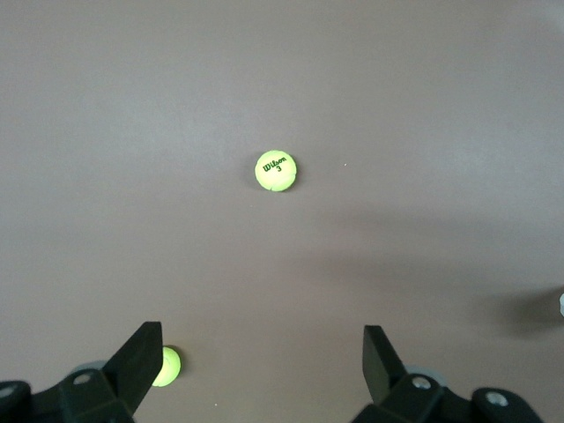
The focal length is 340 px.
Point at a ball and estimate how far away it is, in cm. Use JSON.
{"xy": [275, 169], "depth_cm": 55.2}
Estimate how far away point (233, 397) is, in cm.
67.3
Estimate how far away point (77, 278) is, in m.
0.651
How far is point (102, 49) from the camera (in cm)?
59.6
